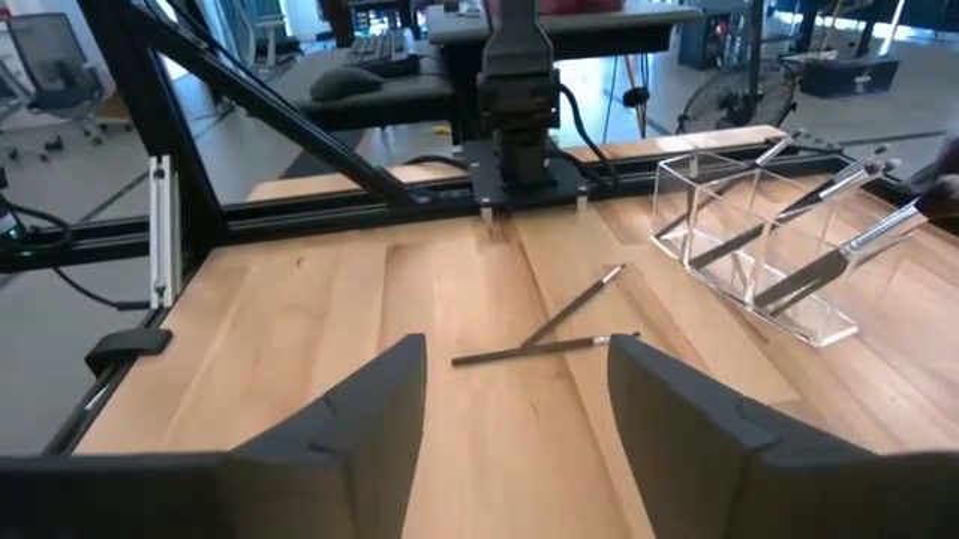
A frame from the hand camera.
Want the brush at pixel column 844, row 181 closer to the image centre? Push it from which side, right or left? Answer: right
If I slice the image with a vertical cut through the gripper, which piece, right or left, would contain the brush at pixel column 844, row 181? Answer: right
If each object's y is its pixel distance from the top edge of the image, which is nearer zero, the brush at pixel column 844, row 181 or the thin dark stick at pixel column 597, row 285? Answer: the brush
